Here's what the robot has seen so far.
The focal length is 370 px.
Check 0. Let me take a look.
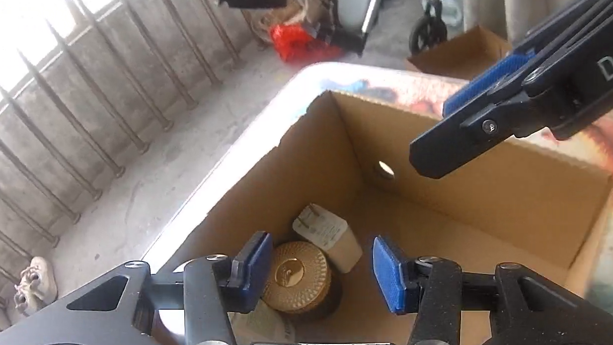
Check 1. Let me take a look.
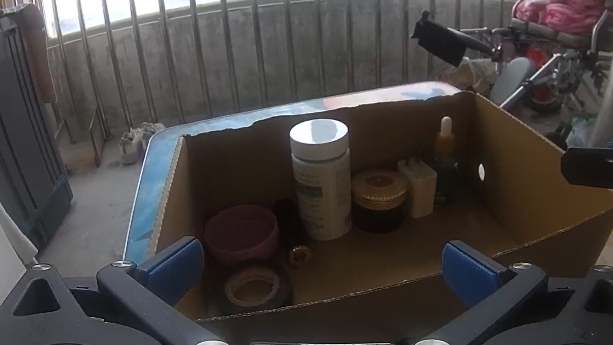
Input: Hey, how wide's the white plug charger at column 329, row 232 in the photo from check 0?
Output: A grasp on the white plug charger at column 329, row 232 in the photo from check 0 requires a jaw opening of about 2.6 cm.
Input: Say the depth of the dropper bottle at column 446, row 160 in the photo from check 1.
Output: The depth of the dropper bottle at column 446, row 160 in the photo from check 1 is 35.6 cm.
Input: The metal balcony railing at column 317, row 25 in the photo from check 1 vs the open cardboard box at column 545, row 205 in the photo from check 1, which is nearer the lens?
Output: Between the metal balcony railing at column 317, row 25 in the photo from check 1 and the open cardboard box at column 545, row 205 in the photo from check 1, the lens is nearest to the open cardboard box.
